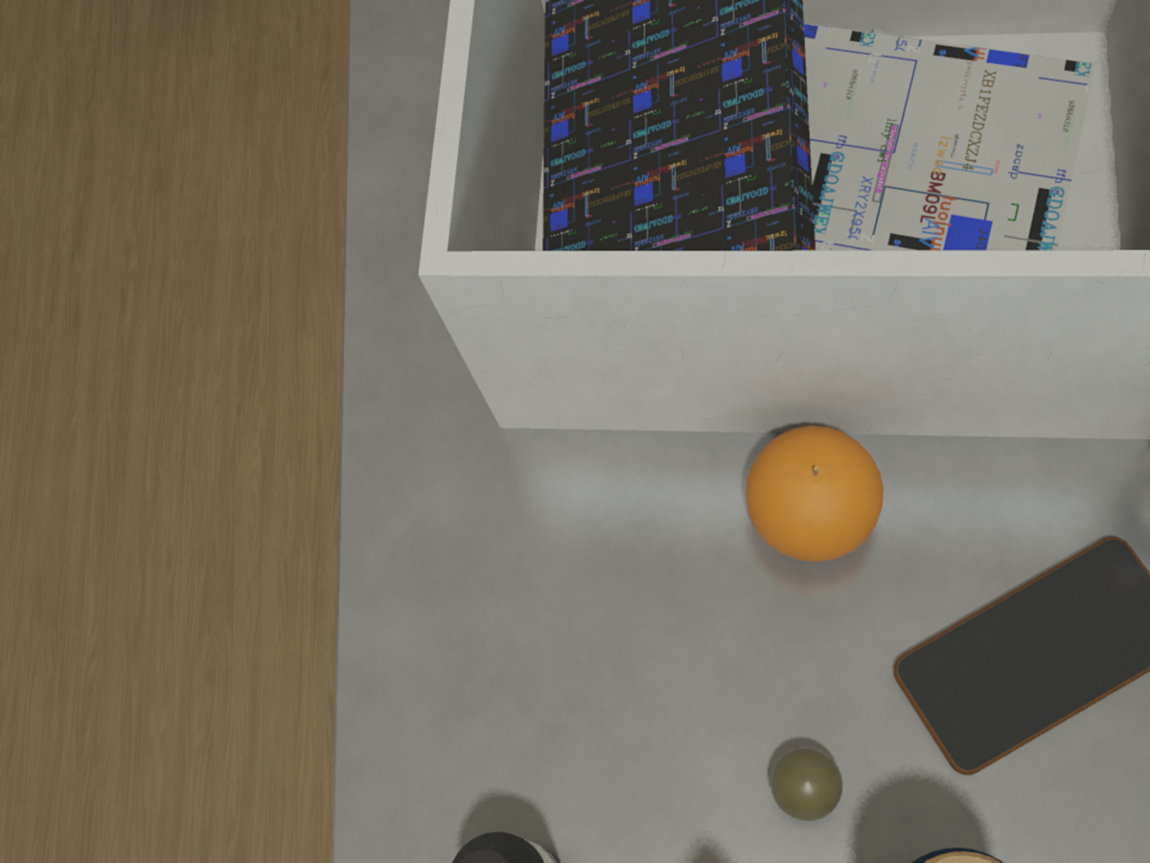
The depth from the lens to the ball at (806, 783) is 75.8 centimeters.
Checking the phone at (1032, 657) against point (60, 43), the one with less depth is the phone at (1032, 657).
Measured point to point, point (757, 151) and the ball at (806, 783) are 34.1 centimeters apart.
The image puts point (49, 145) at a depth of 197.1 centimeters.
